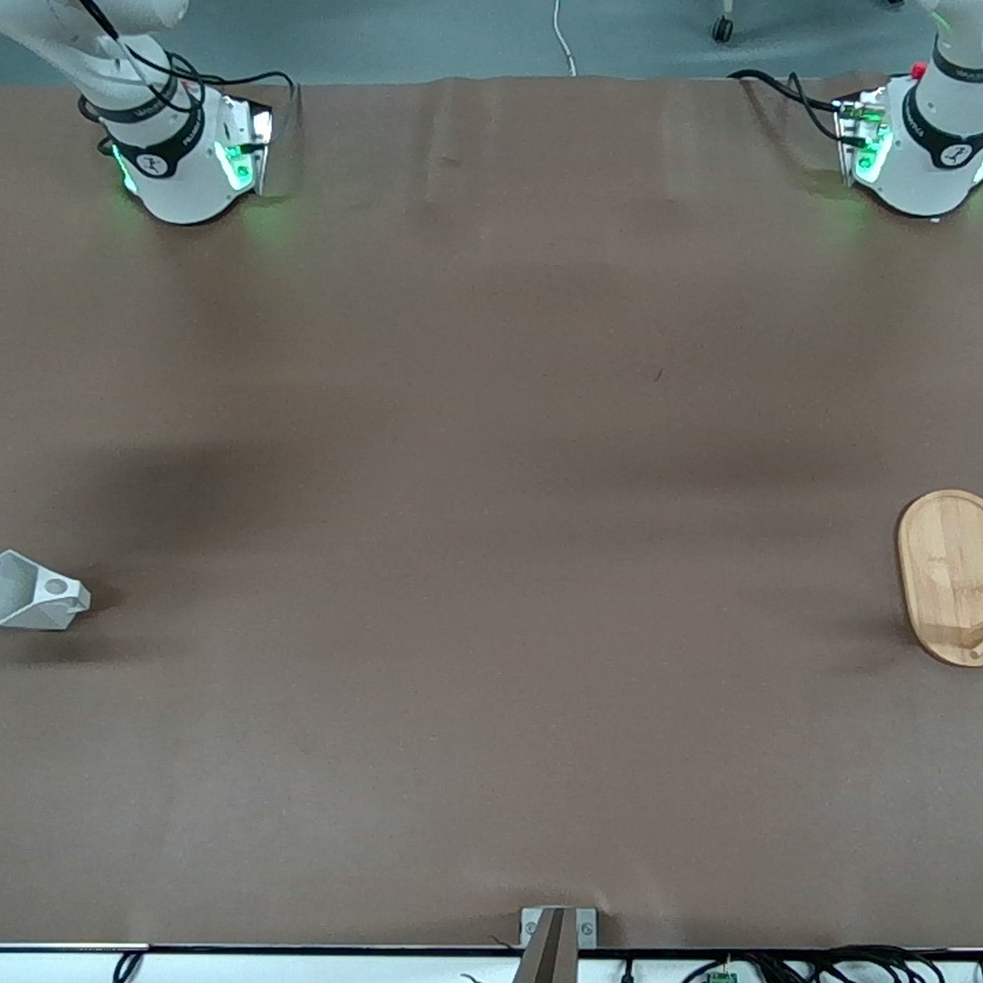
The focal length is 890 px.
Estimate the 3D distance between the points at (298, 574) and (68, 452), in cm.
36.5
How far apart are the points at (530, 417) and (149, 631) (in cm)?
54.7
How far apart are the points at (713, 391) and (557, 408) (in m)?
0.210
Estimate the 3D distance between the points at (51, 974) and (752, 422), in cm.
103.8
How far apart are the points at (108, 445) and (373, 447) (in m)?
0.355
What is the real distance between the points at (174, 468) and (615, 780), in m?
0.693
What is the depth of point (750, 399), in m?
1.185
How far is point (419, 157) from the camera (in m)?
1.335
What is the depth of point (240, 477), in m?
1.163
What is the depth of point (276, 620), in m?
1.095
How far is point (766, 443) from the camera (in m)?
1.163
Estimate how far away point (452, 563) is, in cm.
111.6
